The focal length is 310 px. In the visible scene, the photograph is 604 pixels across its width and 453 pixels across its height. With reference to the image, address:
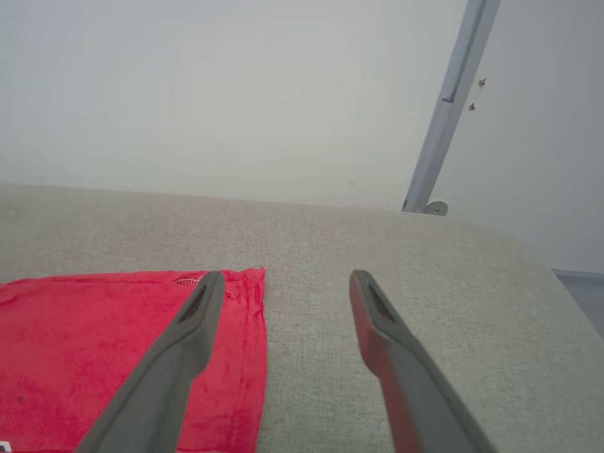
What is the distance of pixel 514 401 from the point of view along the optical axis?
225 millimetres

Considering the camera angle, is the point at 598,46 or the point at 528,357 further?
the point at 598,46

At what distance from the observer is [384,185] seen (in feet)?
1.90

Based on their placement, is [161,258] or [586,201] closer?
[161,258]

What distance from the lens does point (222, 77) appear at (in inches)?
17.98

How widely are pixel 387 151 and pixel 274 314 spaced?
384mm

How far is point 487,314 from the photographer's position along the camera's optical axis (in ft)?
0.94

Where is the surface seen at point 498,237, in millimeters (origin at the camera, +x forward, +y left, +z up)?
(391, -238, -13)

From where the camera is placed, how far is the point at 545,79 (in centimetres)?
51.8

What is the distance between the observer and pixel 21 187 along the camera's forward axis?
40.5 centimetres

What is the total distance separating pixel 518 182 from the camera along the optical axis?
0.64 m

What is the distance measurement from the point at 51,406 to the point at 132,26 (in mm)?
464

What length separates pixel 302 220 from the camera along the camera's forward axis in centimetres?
36.5

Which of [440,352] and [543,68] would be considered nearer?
[440,352]

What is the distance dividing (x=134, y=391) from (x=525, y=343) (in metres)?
0.31

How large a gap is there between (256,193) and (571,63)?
559 millimetres

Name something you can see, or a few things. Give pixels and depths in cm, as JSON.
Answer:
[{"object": "grey metal post", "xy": [443, 112], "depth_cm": 54.1}, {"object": "red hem", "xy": [248, 326], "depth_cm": 24.2}]

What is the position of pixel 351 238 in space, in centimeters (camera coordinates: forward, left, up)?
(34.8, -5.4, -1.3)
